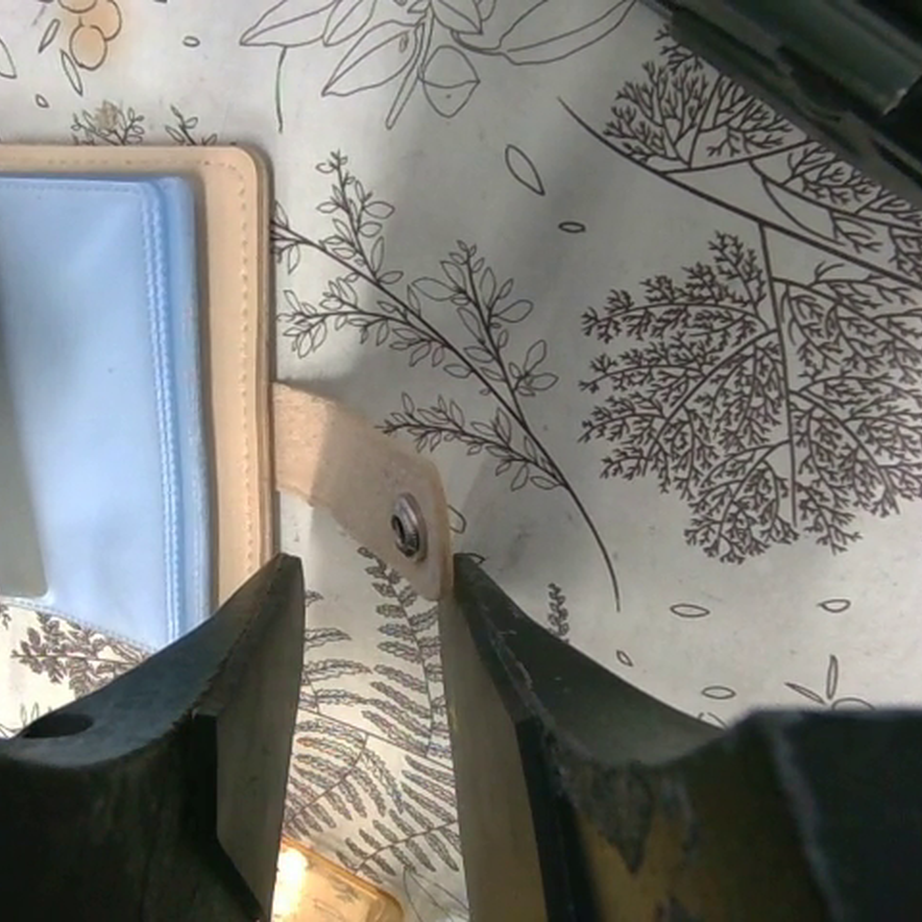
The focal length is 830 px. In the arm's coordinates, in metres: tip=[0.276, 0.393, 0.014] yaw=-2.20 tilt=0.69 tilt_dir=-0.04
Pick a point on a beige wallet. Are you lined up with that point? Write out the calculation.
Beige wallet: at (296, 446)
Spot straight below the gripper: (382, 561)
Gap right in the picture: about -0.018 m
Gap up in the picture: about 0.021 m
Picture right, in the arm's axes = (cos(yaw), sin(yaw)) = (cos(-2.20), sin(-2.20)) = (-0.589, -0.808)
Picture up, in the arm's axes = (-sin(yaw), cos(yaw)) = (0.808, -0.589)
Move = gap right * picture right + gap up * picture up = -0.018 * (-0.589, -0.808) + 0.021 * (0.808, -0.589) = (0.028, 0.002) m
Goal = tip + move = (0.276, 0.393) + (0.028, 0.002) = (0.304, 0.395) m
Distance to move = sqrt(0.028^2 + 0.002^2) = 0.028 m
Lined up (within 0.02 m)? 0.028 >= 0.02, so no
